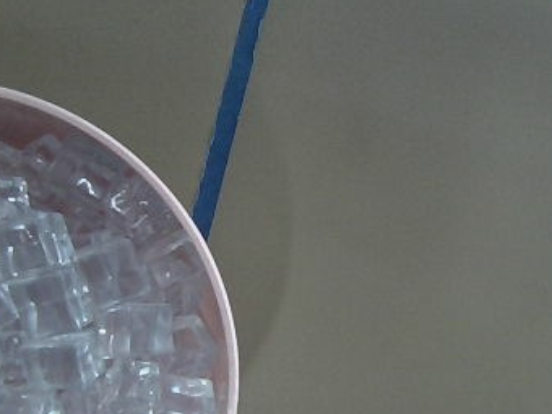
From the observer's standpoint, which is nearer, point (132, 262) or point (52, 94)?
point (132, 262)

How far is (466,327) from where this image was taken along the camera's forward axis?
35.2 cm

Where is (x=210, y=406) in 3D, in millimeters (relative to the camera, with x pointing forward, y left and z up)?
(303, 26, -80)

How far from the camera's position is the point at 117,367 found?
0.306m

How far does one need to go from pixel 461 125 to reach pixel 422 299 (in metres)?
0.085

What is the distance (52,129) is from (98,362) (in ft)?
0.303

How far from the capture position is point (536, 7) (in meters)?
0.345

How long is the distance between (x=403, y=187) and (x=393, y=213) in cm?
1.3

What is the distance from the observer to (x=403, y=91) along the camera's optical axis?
1.151ft

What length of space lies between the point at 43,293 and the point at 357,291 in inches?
5.47

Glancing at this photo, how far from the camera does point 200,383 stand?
309 millimetres

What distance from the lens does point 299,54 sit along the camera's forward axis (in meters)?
0.354

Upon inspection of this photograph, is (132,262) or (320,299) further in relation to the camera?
(320,299)

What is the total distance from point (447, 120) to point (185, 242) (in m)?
0.139

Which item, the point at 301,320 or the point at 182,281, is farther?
the point at 301,320

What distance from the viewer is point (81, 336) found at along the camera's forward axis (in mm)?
304

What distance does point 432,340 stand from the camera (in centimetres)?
35.4

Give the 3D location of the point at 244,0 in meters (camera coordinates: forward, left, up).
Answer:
(0.355, 0.014, 0.094)

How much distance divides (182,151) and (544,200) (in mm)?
173

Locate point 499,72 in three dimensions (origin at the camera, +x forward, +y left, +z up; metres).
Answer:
(0.347, -0.105, 0.064)

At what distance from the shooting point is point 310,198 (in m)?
0.356
